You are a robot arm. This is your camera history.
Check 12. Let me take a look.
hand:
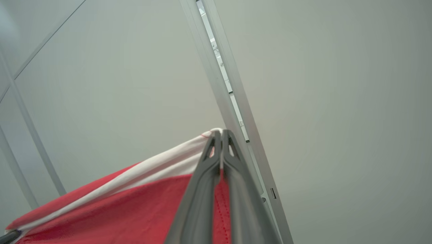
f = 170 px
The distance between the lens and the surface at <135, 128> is 23 inches.
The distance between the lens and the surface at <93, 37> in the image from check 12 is 22 inches.
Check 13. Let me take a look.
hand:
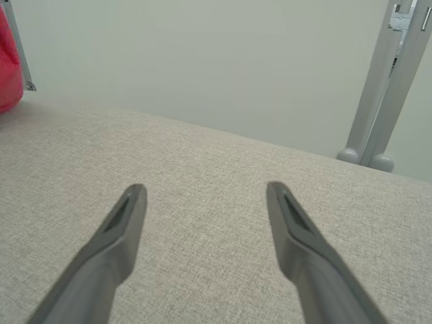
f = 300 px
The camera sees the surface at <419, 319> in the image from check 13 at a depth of 7 inches.
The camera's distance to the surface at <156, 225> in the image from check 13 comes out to 8 inches.
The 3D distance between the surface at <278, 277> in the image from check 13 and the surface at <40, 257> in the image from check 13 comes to 6 inches.
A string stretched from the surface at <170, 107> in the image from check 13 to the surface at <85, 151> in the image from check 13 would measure 19 inches.
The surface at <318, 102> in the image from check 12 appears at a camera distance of 16 inches.
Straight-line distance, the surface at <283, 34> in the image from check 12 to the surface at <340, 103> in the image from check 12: 9 inches.
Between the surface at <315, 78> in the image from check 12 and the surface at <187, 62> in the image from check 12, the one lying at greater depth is the surface at <187, 62> in the image from check 12.
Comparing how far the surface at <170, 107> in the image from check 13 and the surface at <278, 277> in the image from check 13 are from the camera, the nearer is the surface at <278, 277> in the image from check 13.
